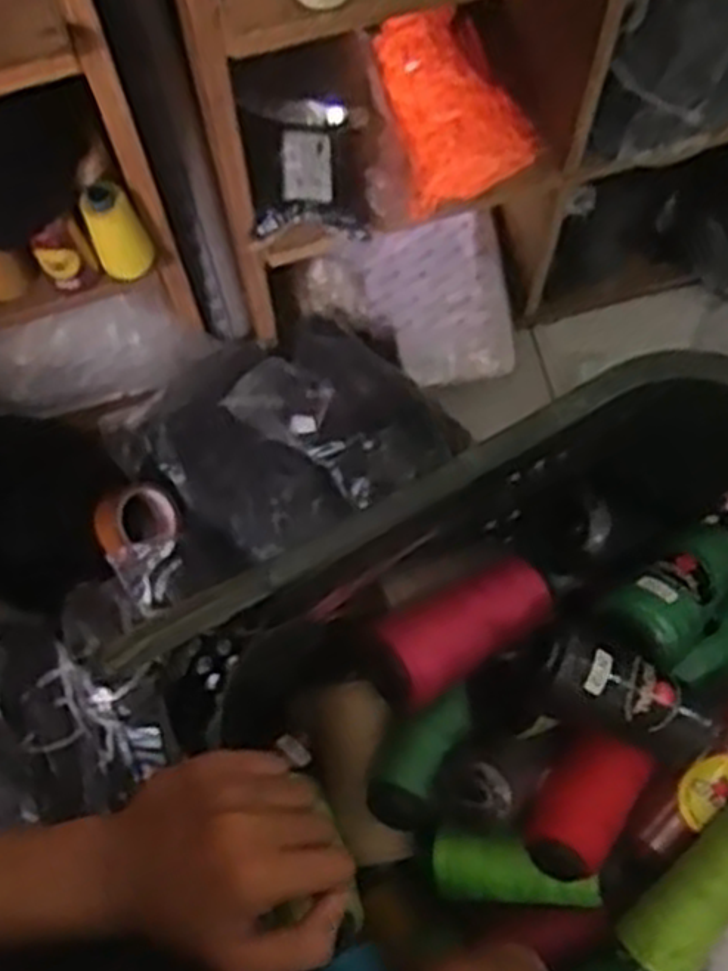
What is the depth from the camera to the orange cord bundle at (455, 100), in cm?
111.9
